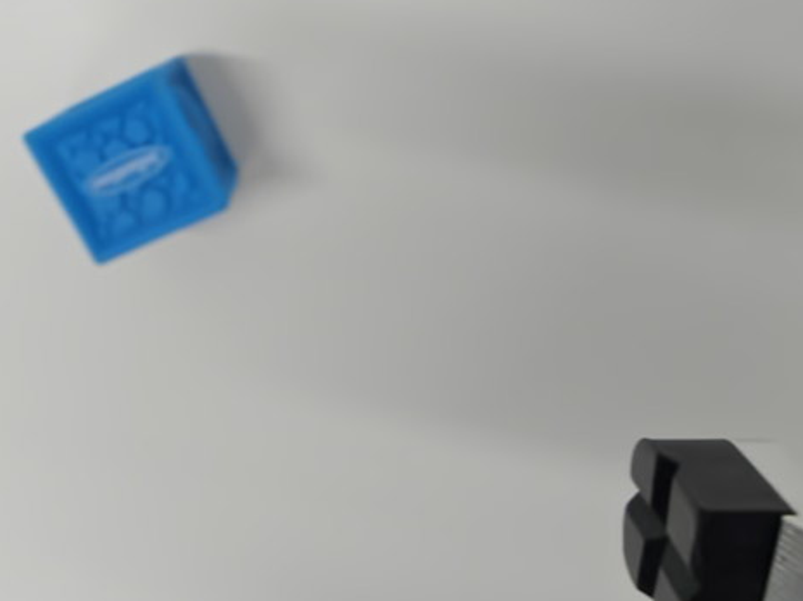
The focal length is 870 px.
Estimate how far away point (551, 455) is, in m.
0.388
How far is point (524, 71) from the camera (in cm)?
34.1
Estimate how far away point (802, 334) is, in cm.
37.0
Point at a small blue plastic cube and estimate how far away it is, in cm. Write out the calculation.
Location: (139, 164)
Opposite edges: (61, 200), (214, 125)
Size in pixels = √((214 − 61)² + (200 − 125)²) = 170 px
True size ≈ 6.3 cm
Distance from the camera = focal length × true size ÷ size in pixels = 870 × 6.3 ÷ 170 = 32.2 cm
